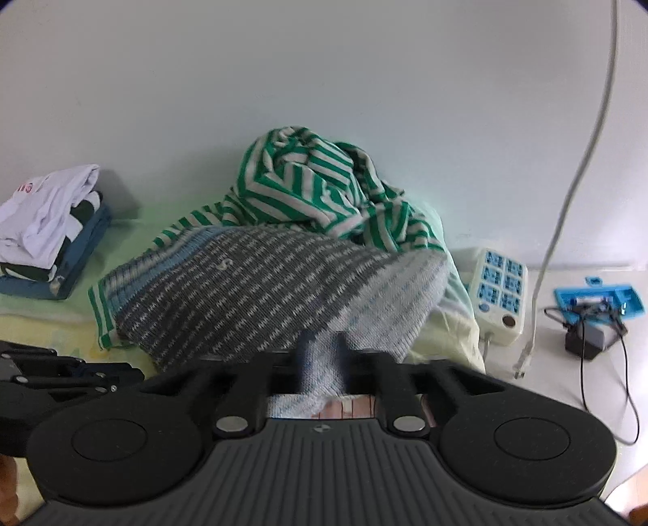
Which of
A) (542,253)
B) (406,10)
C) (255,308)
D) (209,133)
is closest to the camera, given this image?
(255,308)

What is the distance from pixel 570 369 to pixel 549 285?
18.2 cm

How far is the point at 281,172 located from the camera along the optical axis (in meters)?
0.273

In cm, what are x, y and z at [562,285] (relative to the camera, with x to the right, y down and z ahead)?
(46.4, 4.5, 45.2)

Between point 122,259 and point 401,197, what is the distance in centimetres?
37.6

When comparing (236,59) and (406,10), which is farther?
(236,59)

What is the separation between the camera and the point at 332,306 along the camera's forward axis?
0.637 ft

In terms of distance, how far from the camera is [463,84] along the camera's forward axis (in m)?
0.302

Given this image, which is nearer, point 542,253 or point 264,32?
point 264,32

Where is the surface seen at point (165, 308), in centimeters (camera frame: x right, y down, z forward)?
(-11.5, 3.4, 19.8)

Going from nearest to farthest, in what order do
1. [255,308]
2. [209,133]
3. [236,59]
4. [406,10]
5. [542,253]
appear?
[255,308], [406,10], [236,59], [209,133], [542,253]

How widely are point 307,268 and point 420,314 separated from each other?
85 millimetres

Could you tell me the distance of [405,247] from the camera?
0.303 metres

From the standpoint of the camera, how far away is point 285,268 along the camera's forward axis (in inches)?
8.04

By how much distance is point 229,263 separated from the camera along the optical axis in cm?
20.7

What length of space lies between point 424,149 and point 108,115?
454 millimetres

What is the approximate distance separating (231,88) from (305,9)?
133mm

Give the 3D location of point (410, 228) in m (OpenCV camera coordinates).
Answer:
(0.092, -0.036, 0.310)

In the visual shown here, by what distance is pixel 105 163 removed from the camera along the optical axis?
1.206 ft

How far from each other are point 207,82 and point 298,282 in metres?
0.289

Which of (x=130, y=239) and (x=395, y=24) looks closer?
(x=395, y=24)

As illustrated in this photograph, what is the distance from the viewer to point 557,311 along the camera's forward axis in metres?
0.408

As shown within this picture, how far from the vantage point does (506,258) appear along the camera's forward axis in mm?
457
